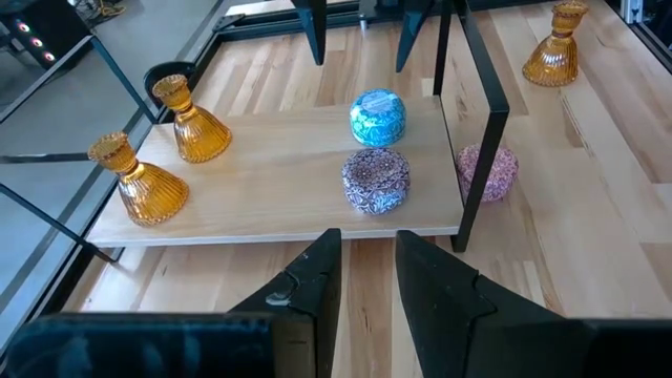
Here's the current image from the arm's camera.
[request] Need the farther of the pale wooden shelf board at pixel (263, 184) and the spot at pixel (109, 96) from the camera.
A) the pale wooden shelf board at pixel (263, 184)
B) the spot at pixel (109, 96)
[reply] B
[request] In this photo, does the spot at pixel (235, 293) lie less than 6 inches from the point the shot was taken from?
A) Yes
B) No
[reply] B
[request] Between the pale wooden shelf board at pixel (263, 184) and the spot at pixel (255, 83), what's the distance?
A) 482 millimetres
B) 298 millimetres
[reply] B
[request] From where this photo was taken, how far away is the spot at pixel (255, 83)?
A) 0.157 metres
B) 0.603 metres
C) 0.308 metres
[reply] B
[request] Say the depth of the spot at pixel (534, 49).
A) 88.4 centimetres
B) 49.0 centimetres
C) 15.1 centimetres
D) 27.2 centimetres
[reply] B
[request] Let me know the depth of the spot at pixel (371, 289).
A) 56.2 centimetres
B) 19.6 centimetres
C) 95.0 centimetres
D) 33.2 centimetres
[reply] D
